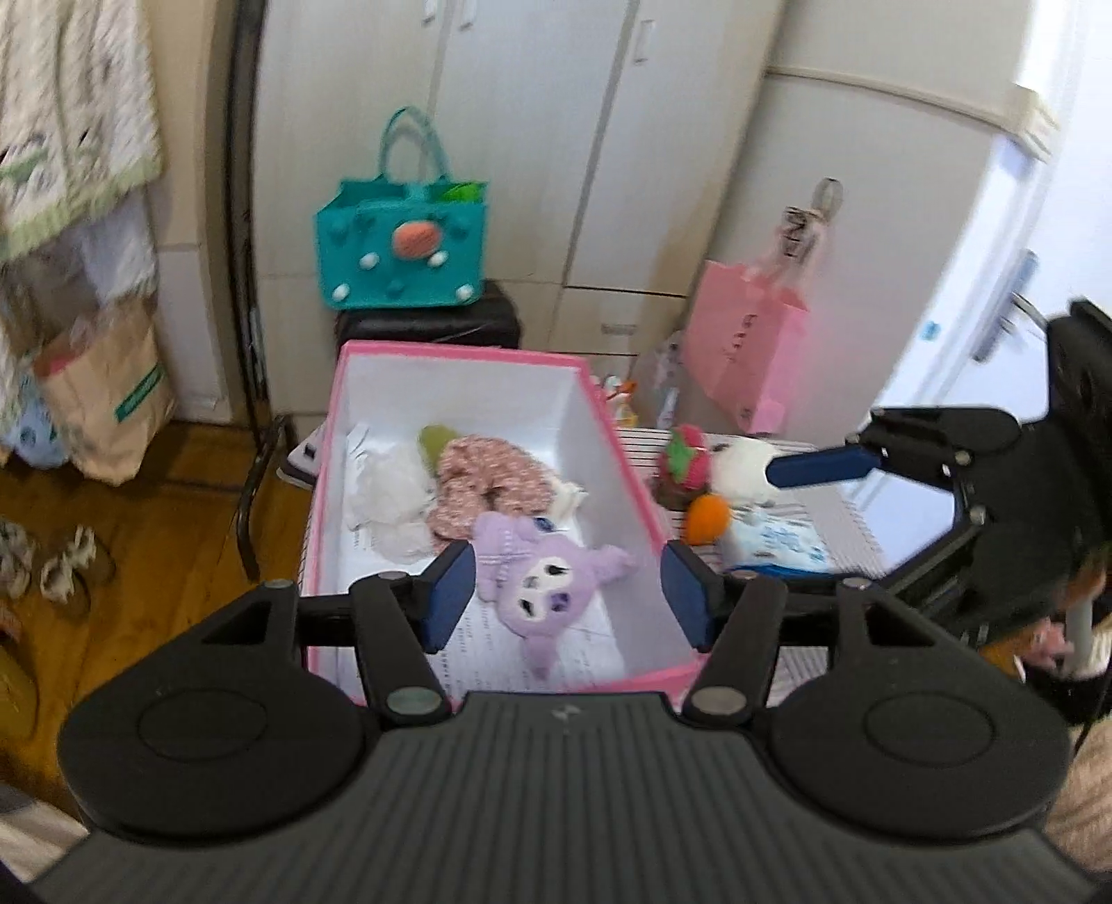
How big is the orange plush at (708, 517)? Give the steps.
Real size: about 4.8 cm
Endpoints: (700, 545), (715, 495)
Apparent size = sqrt((715 - 700)^2 + (545 - 495)^2) = 52 px
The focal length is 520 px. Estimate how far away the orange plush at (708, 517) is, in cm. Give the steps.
Distance = focal length * real size / apparent size = 520 * 4.8 / 52 = 48.0 cm
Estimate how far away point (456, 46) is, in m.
0.76
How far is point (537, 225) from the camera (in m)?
1.07
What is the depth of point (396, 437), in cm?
45.7
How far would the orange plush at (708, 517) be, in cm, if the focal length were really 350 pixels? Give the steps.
Distance = focal length * real size / apparent size = 350 * 4.8 / 52 = 32.3 cm
